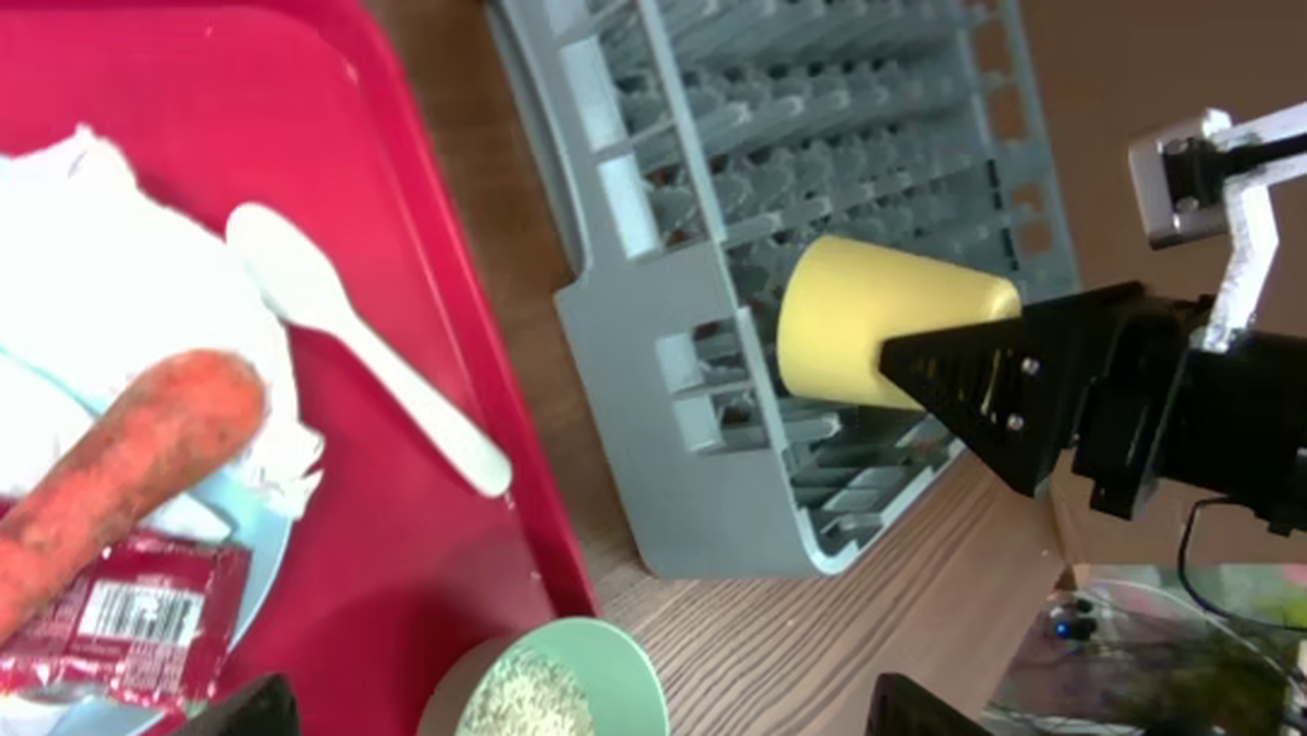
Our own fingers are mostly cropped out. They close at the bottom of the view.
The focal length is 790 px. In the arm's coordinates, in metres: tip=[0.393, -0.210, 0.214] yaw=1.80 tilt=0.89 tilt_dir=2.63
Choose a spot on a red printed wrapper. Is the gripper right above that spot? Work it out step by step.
Red printed wrapper: pixel (124, 640)
Going straight down, the gripper lands at: (177, 615)
Offset right in the image ≈ -0.015 m
Offset up in the image ≈ -0.007 m
Image right, in the arm's axes = (cos(yaw), sin(yaw)) = (cos(1.80), sin(1.80)) = (-0.227, 0.974)
Image up, in the arm's axes = (-sin(yaw), cos(yaw)) = (-0.974, -0.227)
Move = offset right * image right + offset up * image up = -0.015 * (-0.227, 0.974) + (-0.007) * (-0.974, -0.227) = (0.010, -0.013) m
Goal = tip + move = (0.393, -0.210) + (0.010, -0.013) = (0.403, -0.223) m
Length of the move = sqrt(0.010^2 + (-0.013)^2) = 0.016 m
Lined up (within 0.02 m)? 0.016 < 0.02, so yes
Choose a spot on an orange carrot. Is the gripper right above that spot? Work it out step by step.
Orange carrot: pixel (179, 423)
Going straight down, the gripper lands at: (177, 615)
Offset right in the image ≈ -0.009 m
Offset up in the image ≈ 0.059 m
Image right, in the arm's axes = (cos(yaw), sin(yaw)) = (cos(1.80), sin(1.80)) = (-0.227, 0.974)
Image up, in the arm's axes = (-sin(yaw), cos(yaw)) = (-0.974, -0.227)
Move = offset right * image right + offset up * image up = -0.009 * (-0.227, 0.974) + 0.059 * (-0.974, -0.227) = (-0.055, -0.022) m
Goal = tip + move = (0.393, -0.210) + (-0.055, -0.022) = (0.338, -0.232) m
Length of the move = sqrt((-0.055)^2 + (-0.022)^2) = 0.059 m
Lined up (within 0.02 m)? 0.059 >= 0.02, so no
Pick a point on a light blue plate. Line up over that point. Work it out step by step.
Light blue plate: pixel (102, 725)
Going straight down, the gripper lands at: (177, 615)
Offset right in the image ≈ -0.018 m
Offset up in the image ≈ -0.032 m
Image right, in the arm's axes = (cos(yaw), sin(yaw)) = (cos(1.80), sin(1.80)) = (-0.227, 0.974)
Image up, in the arm's axes = (-sin(yaw), cos(yaw)) = (-0.974, -0.227)
Move = offset right * image right + offset up * image up = -0.018 * (-0.227, 0.974) + (-0.032) * (-0.974, -0.227) = (0.035, -0.010) m
Goal = tip + move = (0.393, -0.210) + (0.035, -0.010) = (0.428, -0.220) m
Length of the move = sqrt(0.035^2 + (-0.010)^2) = 0.036 m
Lined up already (within 0.02 m)? 0.036 >= 0.02, so no
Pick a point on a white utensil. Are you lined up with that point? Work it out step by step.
White utensil: pixel (276, 249)
Going straight down, the gripper lands at: (177, 615)
Offset right in the image ≈ 0.024 m
Offset up in the image ≈ 0.132 m
Image right, in the arm's axes = (cos(yaw), sin(yaw)) = (cos(1.80), sin(1.80)) = (-0.227, 0.974)
Image up, in the arm's axes = (-sin(yaw), cos(yaw)) = (-0.974, -0.227)
Move = offset right * image right + offset up * image up = 0.024 * (-0.227, 0.974) + 0.132 * (-0.974, -0.227) = (-0.134, -0.007) m
Goal = tip + move = (0.393, -0.210) + (-0.134, -0.007) = (0.259, -0.217) m
Length of the move = sqrt((-0.134)^2 + (-0.007)^2) = 0.134 m
Lined up (within 0.02 m)? 0.134 >= 0.02, so no
